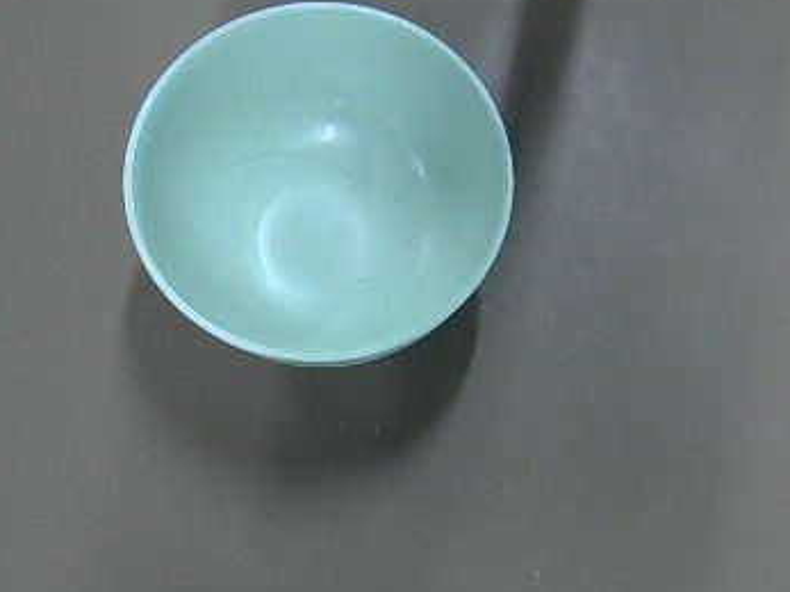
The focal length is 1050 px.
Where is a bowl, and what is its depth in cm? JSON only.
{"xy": [317, 162], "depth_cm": 41.9}
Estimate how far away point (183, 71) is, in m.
0.372
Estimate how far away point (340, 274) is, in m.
0.412
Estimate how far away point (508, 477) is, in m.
0.401
